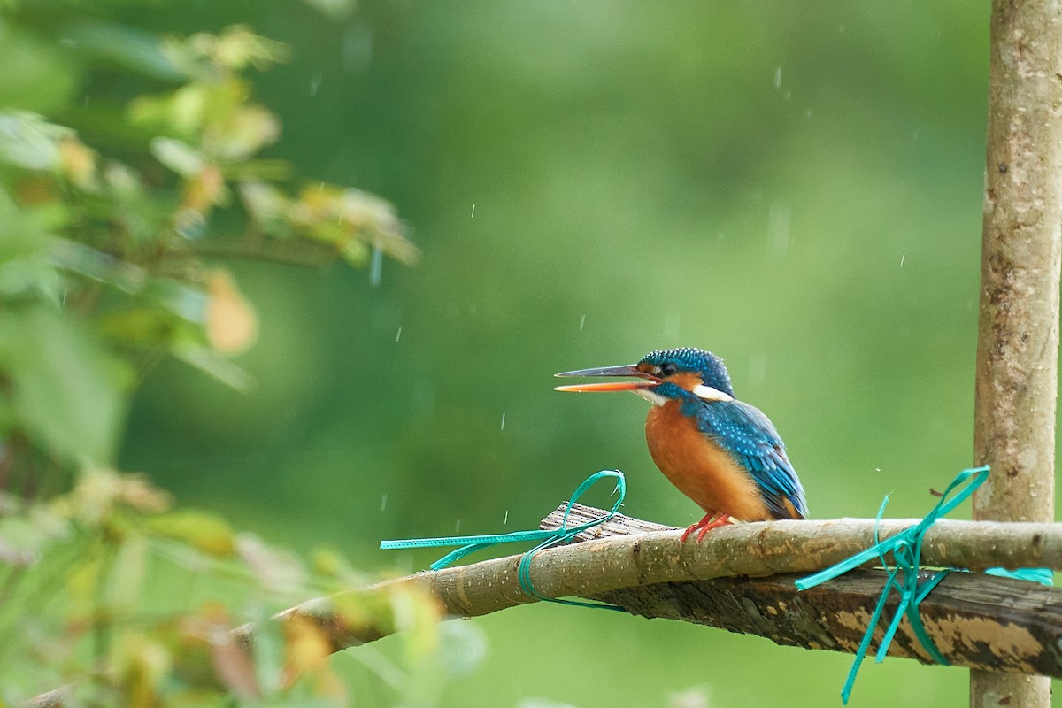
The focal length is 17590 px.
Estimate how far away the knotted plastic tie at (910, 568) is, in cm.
834.7
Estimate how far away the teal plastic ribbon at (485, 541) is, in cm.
858.2
